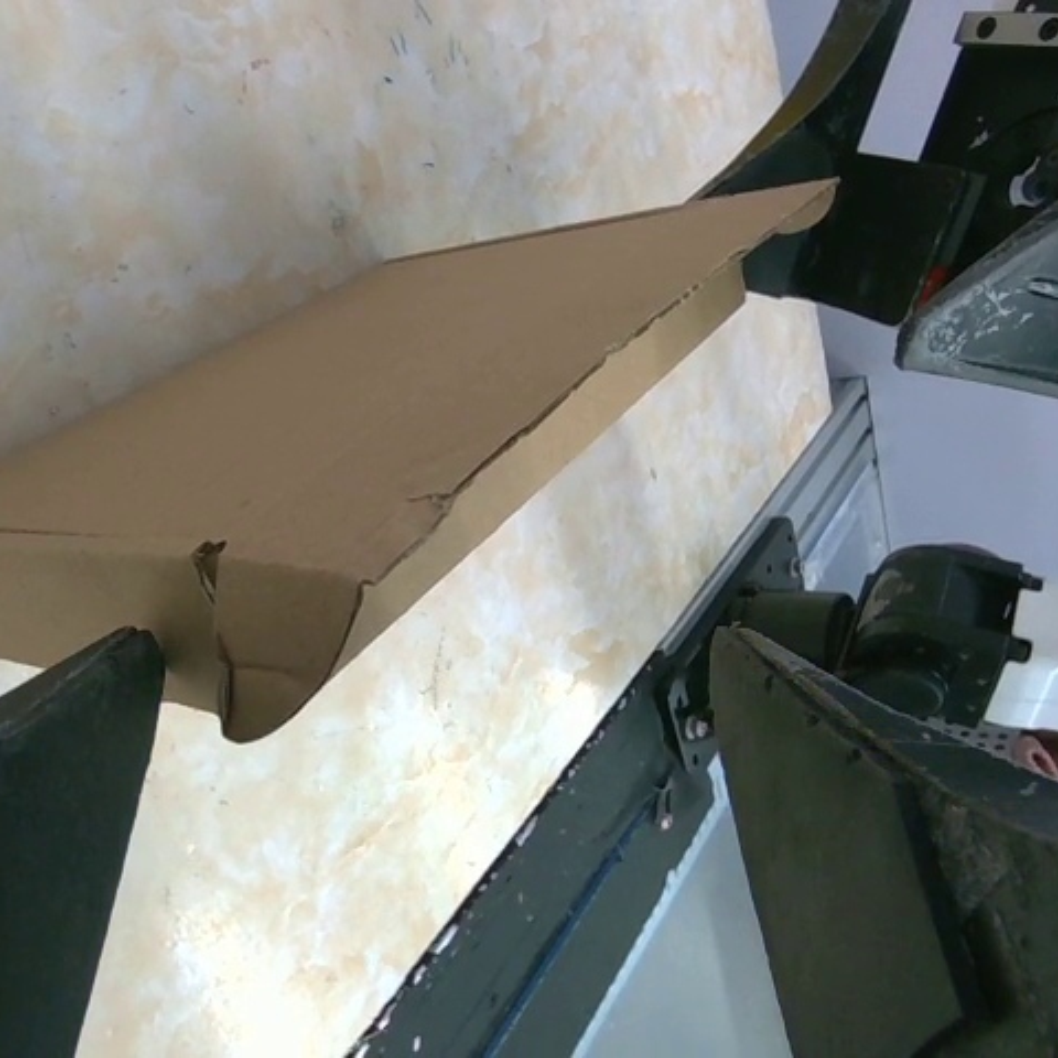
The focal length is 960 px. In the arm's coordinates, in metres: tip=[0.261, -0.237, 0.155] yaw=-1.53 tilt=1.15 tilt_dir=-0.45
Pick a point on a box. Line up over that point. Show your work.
Box: pixel (250, 508)
Where the gripper would land: (27, 625)
Gap right in the picture ≈ -0.022 m (measured parallel to the ground, though from here the point appears right of the landing spot)
Gap up in the picture ≈ 0.023 m
Picture right, in the arm's axes = (cos(yaw), sin(yaw)) = (cos(-1.53), sin(-1.53)) = (0.041, -0.999)
Picture up, in the arm's axes = (-sin(yaw), cos(yaw)) = (0.999, 0.041)
Move = gap right · picture right + gap up · picture up = -0.022 · (0.041, -0.999) + 0.023 · (0.999, 0.041) = (0.022, 0.023) m
Goal = tip + move = (0.261, -0.237) + (0.022, 0.023) = (0.283, -0.214) m
Distance to move = √(0.022² + 0.023²) = 0.032 m
Lined up before the move (within 0.02 m)? 0.032 ≥ 0.02, so no
